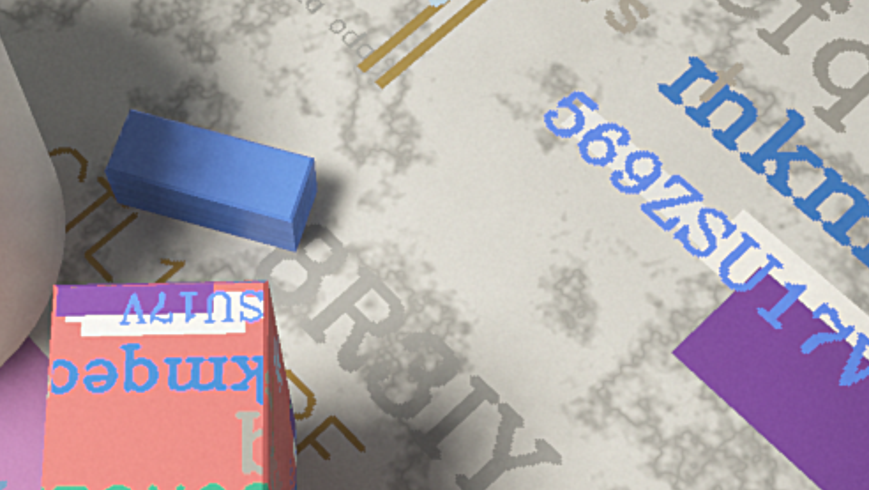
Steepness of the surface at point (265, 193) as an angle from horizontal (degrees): 0
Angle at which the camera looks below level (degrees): 66
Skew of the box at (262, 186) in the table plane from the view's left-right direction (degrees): 16
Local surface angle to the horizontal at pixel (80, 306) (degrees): 0
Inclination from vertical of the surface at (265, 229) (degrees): 0
